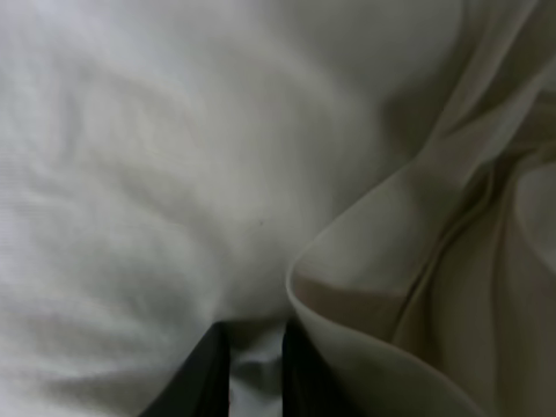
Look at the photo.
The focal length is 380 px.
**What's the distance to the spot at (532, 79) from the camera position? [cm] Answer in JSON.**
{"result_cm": 8.7}

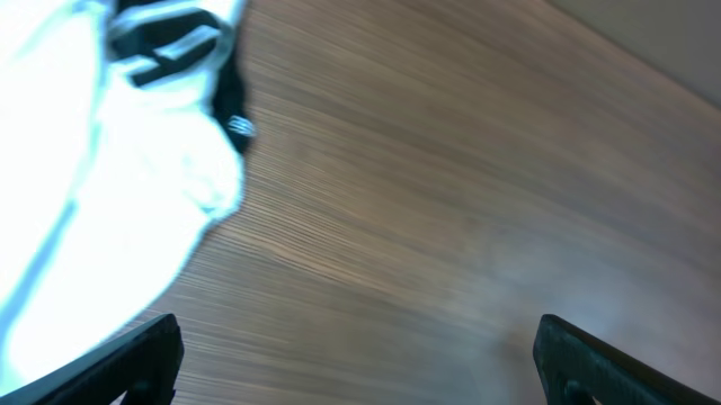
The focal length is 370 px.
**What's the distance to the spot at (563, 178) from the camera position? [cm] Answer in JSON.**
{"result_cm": 39.2}

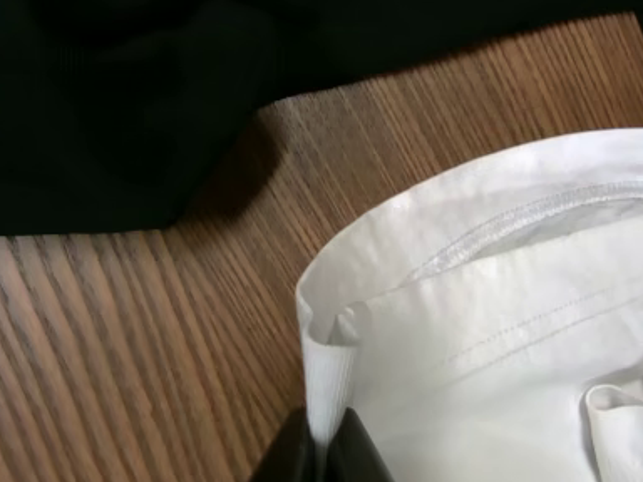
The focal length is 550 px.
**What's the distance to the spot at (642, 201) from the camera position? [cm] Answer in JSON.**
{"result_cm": 17.9}

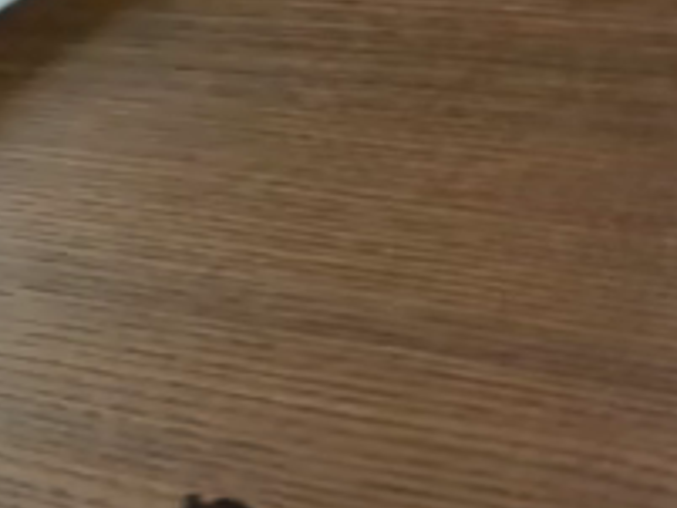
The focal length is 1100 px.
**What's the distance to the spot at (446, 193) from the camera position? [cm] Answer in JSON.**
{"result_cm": 24.2}

